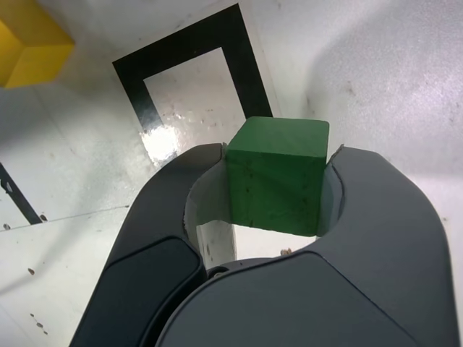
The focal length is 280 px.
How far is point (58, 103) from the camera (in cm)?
22.5
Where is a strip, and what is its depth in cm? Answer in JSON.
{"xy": [18, 194], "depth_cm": 28.8}
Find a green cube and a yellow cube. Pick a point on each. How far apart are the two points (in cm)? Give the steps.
Green cube: pixel (278, 177), depth ~ 10.5 cm
Yellow cube: pixel (30, 43), depth ~ 16.9 cm
Gap across the image ~ 16.1 cm
Depth gap = 16.9 - 10.5 = 6.4 cm
Total distance = sqrt(gap across the image**2 + depth gap**2) = sqrt(16.1**2 + 6.4**2) = 17.3 cm
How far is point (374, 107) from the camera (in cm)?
16.7
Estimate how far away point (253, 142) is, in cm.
11.0
